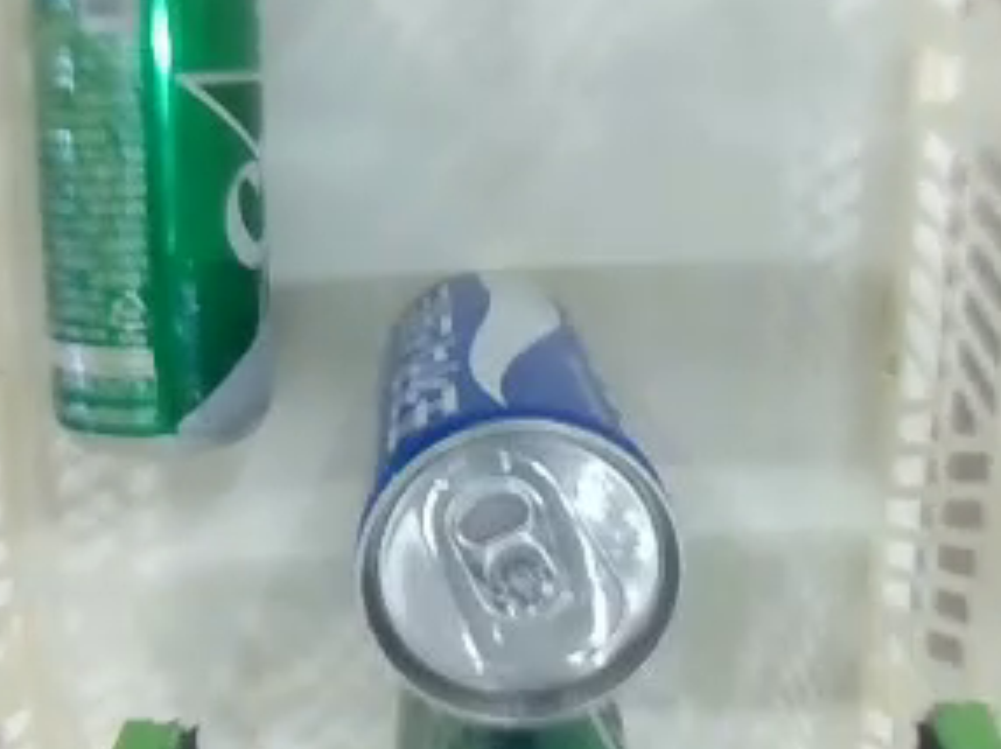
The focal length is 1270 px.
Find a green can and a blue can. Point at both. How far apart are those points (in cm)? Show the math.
Green can: at (148, 148), depth ≈ 25.3 cm
Blue can: at (516, 498), depth ≈ 19.1 cm
Gap across the image ≈ 10.0 cm
Depth gap = 25.3 - 19.1 = 6.2 cm
Distance = √(gap across the image² + depth gap²) = √(10.0² + 6.2²) = 11.8 cm
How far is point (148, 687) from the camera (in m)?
0.34
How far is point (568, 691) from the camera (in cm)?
19.7
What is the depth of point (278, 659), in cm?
34.1
